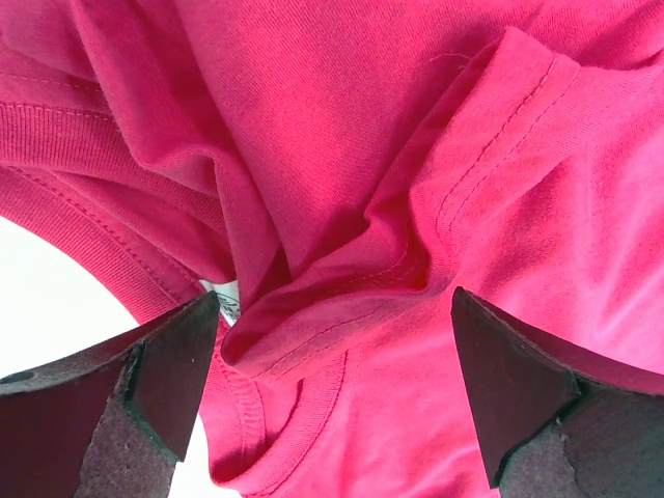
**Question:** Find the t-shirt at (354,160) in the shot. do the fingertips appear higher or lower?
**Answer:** In the shot, the fingertips appear lower than the t-shirt at (354,160).

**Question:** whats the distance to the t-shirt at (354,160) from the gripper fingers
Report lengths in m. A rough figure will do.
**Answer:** 0.05m away.

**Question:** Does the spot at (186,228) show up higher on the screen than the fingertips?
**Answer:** Yes.

